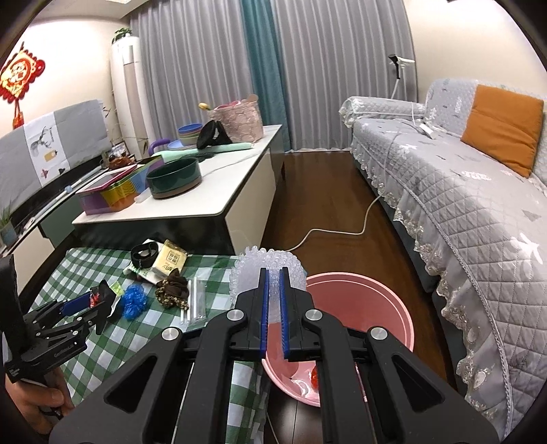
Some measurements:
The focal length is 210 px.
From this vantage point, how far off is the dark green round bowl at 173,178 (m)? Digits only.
0.431
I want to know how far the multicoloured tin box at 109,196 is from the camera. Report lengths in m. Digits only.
0.416
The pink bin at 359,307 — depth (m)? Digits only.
0.376
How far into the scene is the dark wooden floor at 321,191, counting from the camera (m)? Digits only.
1.293
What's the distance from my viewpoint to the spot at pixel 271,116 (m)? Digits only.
1.909
